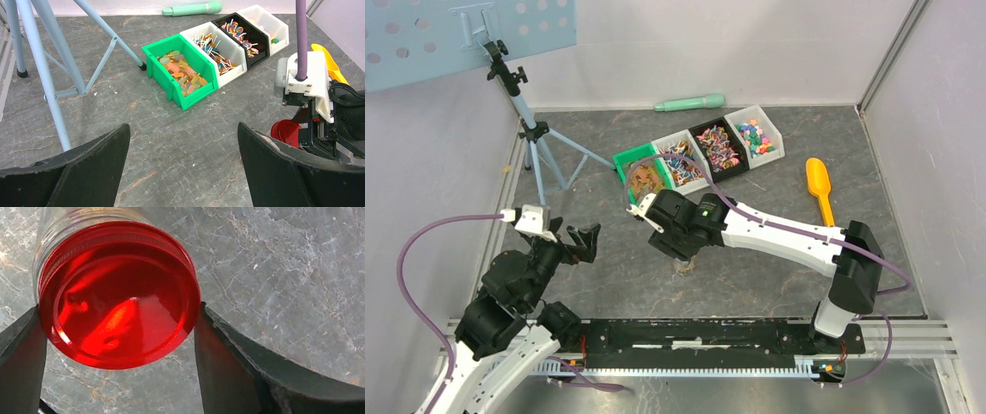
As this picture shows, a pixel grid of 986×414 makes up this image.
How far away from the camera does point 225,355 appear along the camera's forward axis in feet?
0.350

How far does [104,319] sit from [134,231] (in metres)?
0.036

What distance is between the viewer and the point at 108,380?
335 millimetres

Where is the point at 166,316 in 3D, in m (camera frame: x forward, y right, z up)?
(0.143, -0.007, -0.002)

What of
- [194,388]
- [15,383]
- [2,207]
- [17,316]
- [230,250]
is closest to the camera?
[15,383]

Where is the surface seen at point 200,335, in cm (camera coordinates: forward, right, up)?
(13.9, 0.6, -0.9)

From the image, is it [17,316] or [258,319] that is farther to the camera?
[258,319]

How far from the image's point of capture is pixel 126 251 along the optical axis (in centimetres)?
12.2

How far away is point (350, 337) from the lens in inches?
15.65

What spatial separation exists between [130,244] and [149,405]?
27.3 cm

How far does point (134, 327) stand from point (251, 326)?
224 mm

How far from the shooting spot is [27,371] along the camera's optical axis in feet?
0.365

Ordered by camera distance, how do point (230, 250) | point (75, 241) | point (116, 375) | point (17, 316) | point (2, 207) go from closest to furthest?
1. point (75, 241)
2. point (2, 207)
3. point (17, 316)
4. point (230, 250)
5. point (116, 375)

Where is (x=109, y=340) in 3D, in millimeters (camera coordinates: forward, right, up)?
(142, -29, -12)

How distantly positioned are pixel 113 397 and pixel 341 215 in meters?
0.257

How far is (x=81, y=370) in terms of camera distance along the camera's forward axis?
31.9 centimetres

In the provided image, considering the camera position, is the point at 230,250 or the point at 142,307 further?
the point at 230,250

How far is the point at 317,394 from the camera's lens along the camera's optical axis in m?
0.070

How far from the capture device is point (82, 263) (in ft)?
0.395

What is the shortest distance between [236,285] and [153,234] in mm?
199

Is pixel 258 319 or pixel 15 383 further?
pixel 258 319

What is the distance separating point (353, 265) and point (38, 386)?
1.010 ft

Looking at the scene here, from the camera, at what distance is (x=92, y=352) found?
5.61 inches
